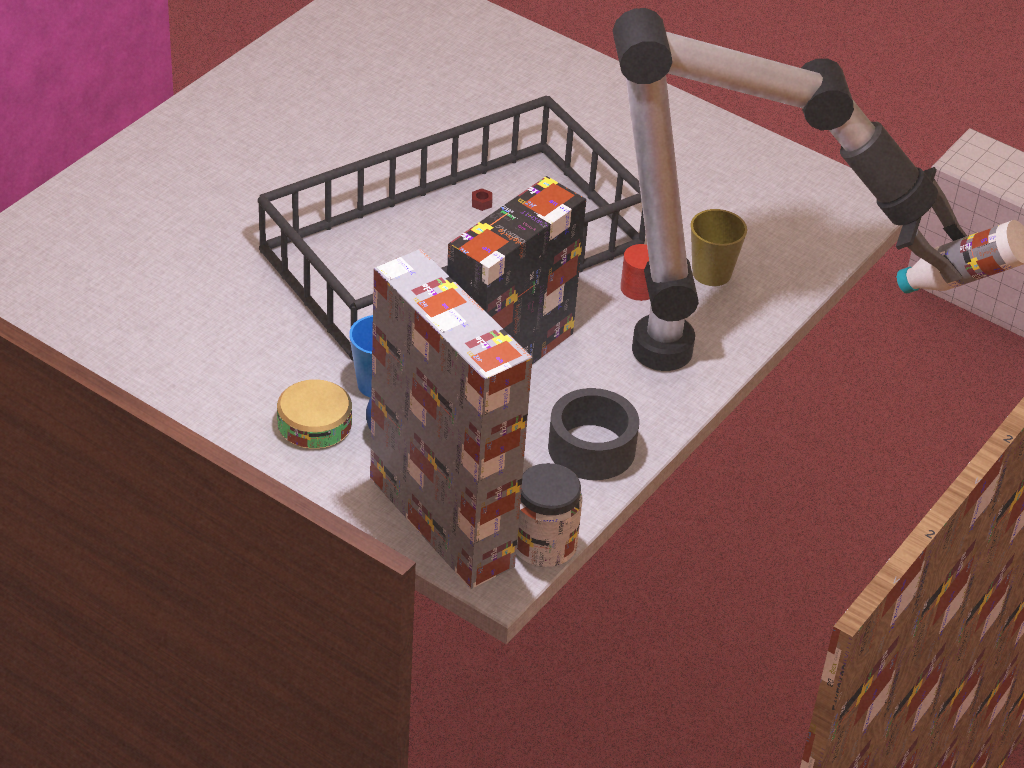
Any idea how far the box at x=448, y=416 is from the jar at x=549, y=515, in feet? 0.6 feet
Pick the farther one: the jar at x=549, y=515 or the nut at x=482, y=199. The nut
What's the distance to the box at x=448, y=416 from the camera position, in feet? 7.5 feet
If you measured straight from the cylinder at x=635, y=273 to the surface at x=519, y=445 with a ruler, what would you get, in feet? 1.6 feet
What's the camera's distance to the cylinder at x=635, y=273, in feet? 9.0 feet
